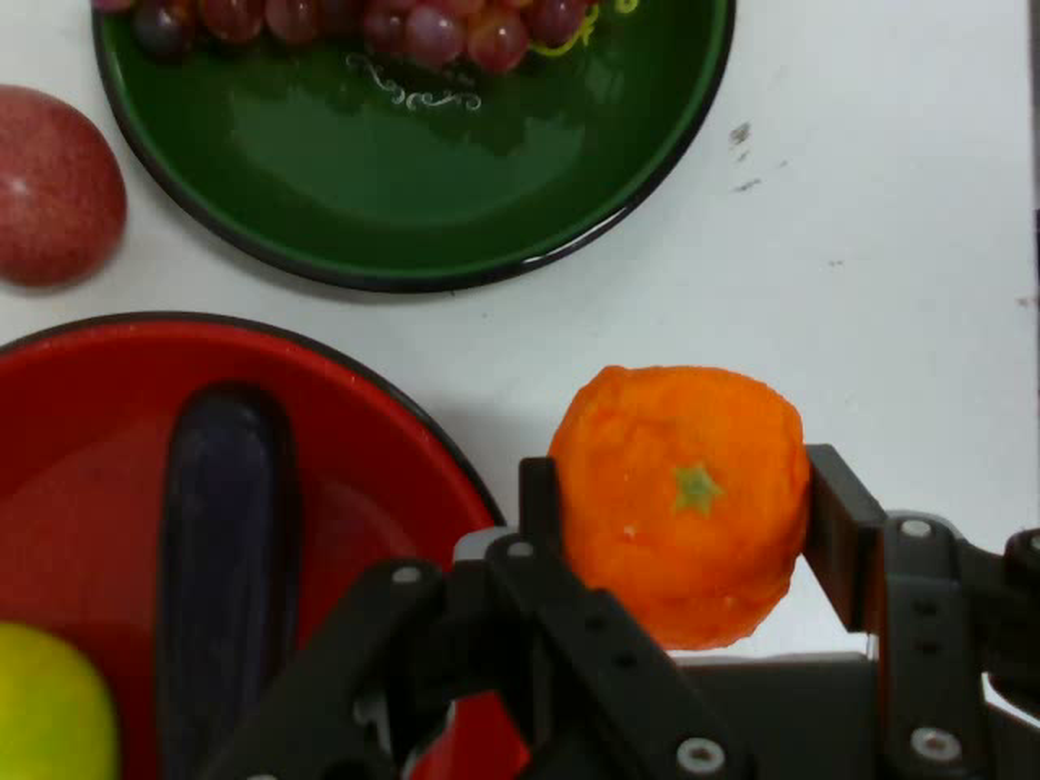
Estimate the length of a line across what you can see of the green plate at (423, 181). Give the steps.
True span ≈ 18.3 cm
Opposite edges: (136, 153), (690, 143)
Span in the image = √((690 - 136)² + (153 - 143)²) = 554 px
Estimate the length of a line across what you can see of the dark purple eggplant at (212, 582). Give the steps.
True span ≈ 4.1 cm
Opposite edges: (158, 581), (298, 585)
Span in the image = √((298 - 158)² + (585 - 581)²) = 140 px
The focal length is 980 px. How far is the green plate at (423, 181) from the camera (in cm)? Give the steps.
Distance from the camera = focal length · true span / span in the image = 980 · 18.3 / 554 = 32.4 cm
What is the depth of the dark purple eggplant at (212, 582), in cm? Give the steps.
Distance from the camera = focal length · true span / span in the image = 980 · 4.1 / 140 = 28.7 cm
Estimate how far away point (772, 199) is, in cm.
35.9
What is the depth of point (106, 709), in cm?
28.6
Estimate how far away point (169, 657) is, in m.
0.29
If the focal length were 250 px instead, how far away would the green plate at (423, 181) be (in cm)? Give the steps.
Distance from the camera = focal length · true span / span in the image = 250 · 18.3 / 554 = 8.3 cm
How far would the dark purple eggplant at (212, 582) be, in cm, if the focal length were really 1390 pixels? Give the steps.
Distance from the camera = focal length · true span / span in the image = 1390 · 4.1 / 140 = 40.7 cm
